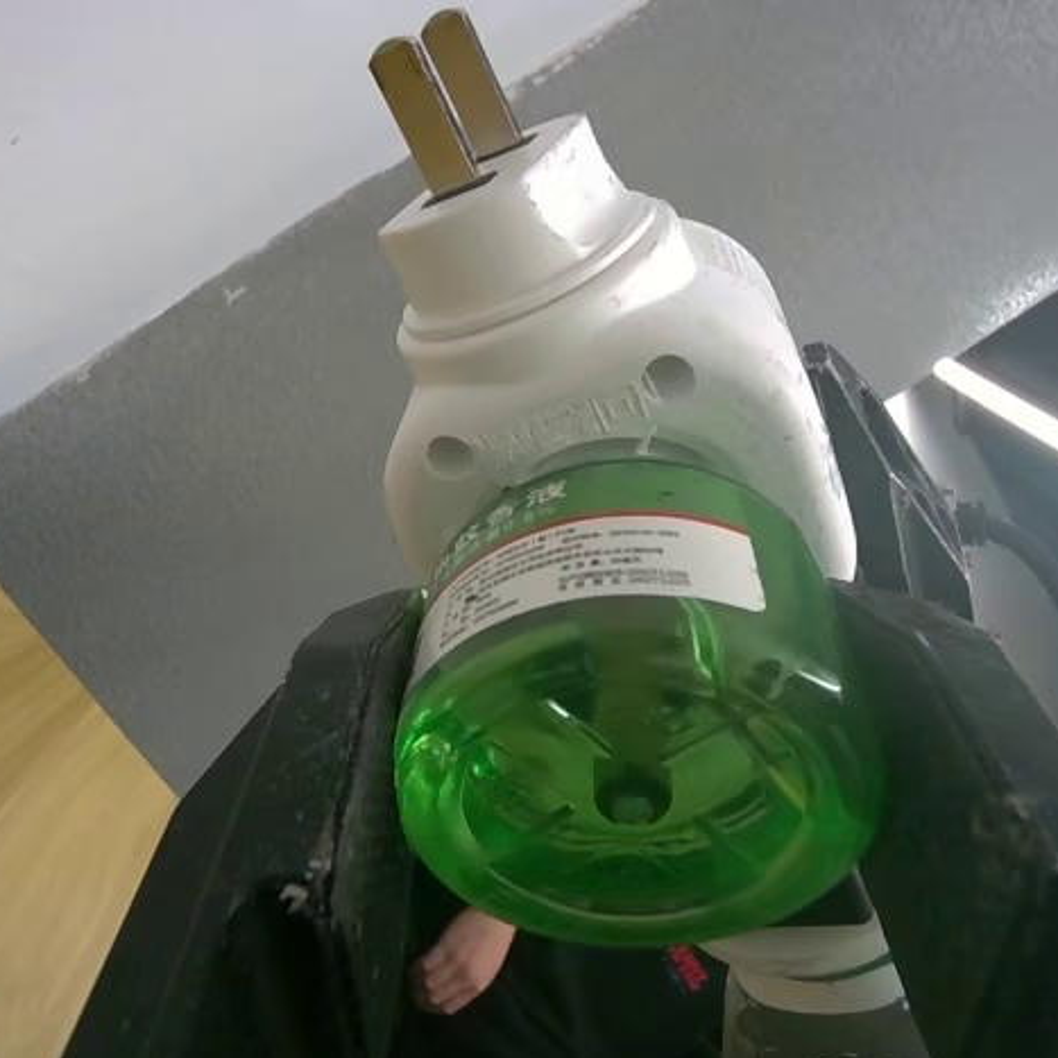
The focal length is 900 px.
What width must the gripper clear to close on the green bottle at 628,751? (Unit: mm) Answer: That'd be about 37 millimetres.
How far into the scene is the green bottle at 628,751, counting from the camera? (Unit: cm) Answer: The green bottle at 628,751 sits about 7.4 centimetres away.
